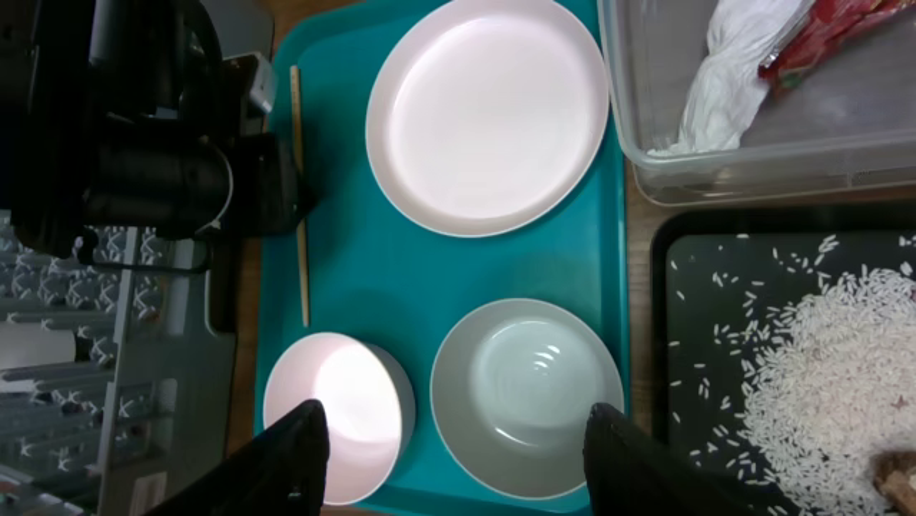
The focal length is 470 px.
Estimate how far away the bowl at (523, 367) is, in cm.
30.0
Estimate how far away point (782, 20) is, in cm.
26.2
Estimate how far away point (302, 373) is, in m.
0.365
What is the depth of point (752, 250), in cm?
28.4
